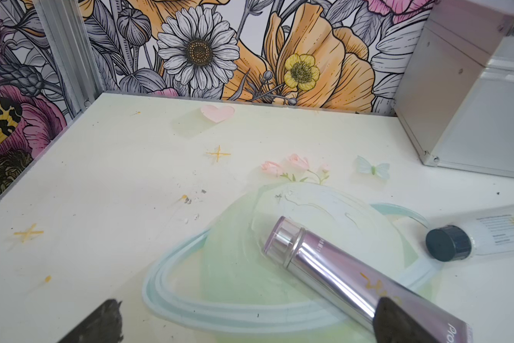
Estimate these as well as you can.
Input: Whether the tube at pixel (346, 282) is to the gripper's right. Answer yes or no.
Output: Yes
Input: Please estimate how far the tube at pixel (346, 282) lies ahead of the gripper tips along its pointing axis.
Output: 68 millimetres in the pointing direction.
